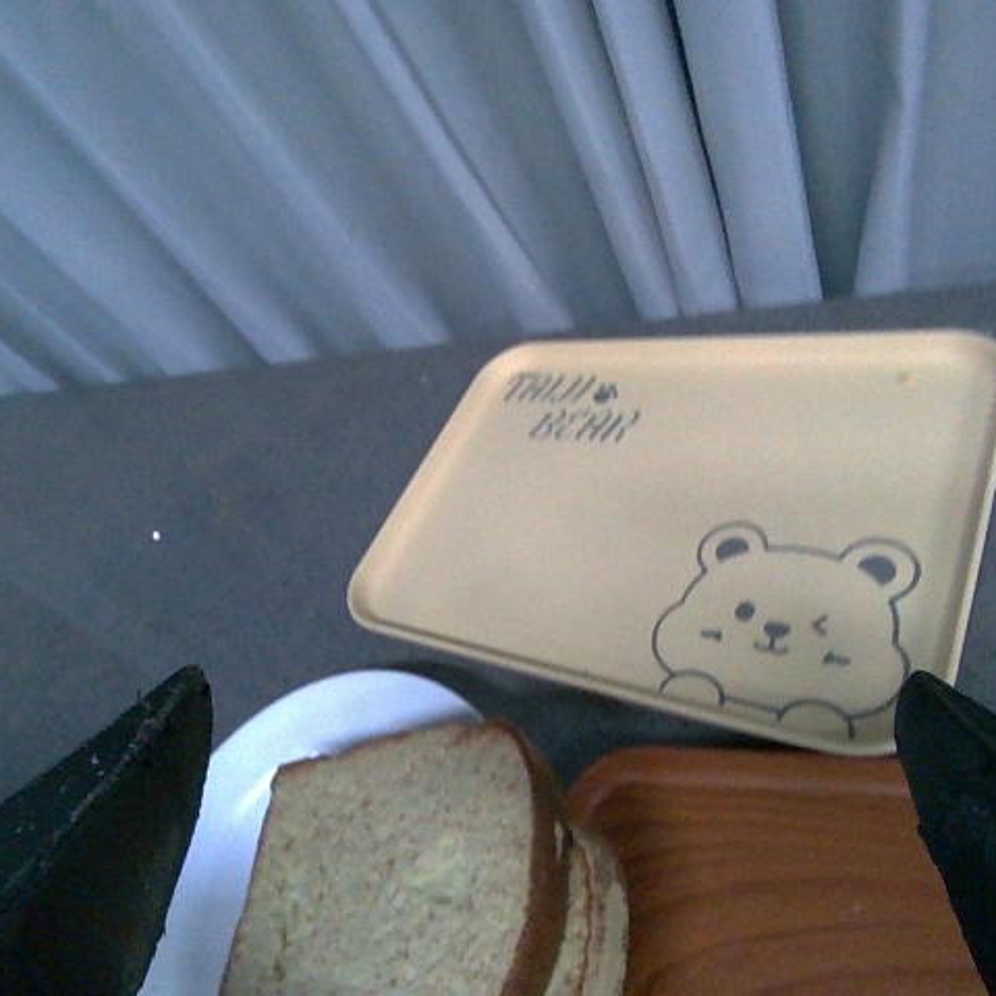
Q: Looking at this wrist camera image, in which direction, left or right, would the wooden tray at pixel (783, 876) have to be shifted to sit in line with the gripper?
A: left
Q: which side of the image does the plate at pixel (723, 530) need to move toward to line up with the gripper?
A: left
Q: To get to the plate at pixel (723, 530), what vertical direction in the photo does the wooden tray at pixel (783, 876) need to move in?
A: up
